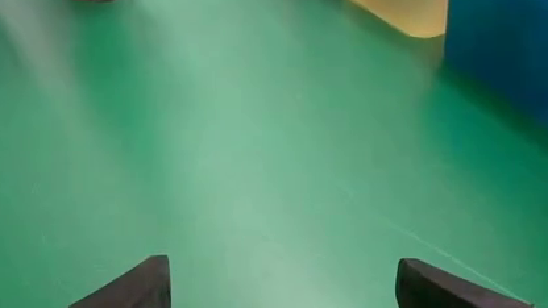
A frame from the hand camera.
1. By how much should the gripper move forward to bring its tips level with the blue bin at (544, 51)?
About 14.0cm, forward only.
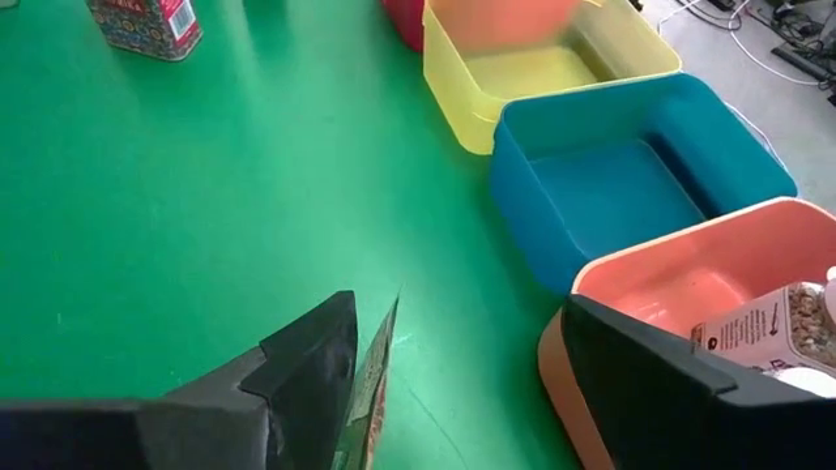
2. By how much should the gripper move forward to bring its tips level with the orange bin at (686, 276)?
About 18.1cm, forward only.
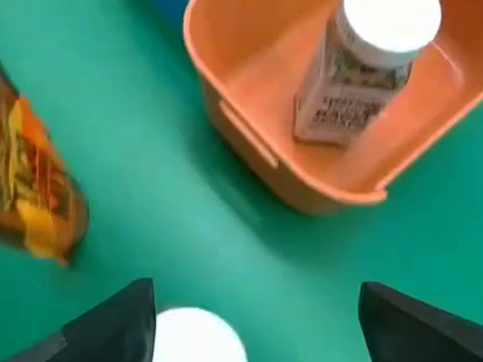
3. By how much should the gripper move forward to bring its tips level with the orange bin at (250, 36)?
About 20.1cm, forward only.
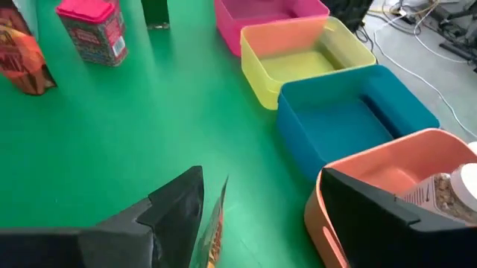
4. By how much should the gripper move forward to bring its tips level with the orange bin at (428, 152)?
About 18.0cm, forward only.
